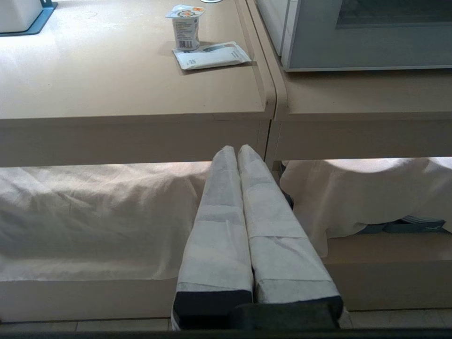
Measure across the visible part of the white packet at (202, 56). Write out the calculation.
Physical size: about 12.2 cm
Edges: (178, 60), (245, 51)
Apparent size = sqrt((245 - 178)^2 + (60 - 51)^2) = 68 px
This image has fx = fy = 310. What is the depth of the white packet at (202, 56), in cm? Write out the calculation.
Distance = focal length * physical size / apparent size = 310 * 12.2 / 68 = 55.6 cm
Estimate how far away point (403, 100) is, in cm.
44.9
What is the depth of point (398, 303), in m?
1.023
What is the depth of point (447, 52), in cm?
46.8
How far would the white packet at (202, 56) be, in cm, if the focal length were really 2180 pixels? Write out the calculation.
Distance = focal length * physical size / apparent size = 2180 * 12.2 / 68 = 391.1 cm
